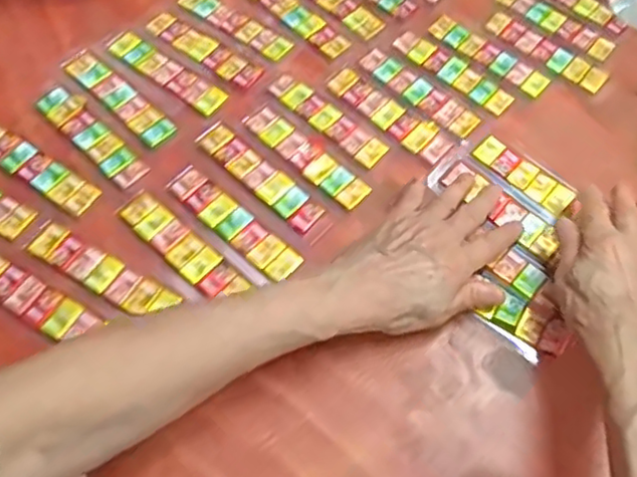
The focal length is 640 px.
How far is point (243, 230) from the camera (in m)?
0.478
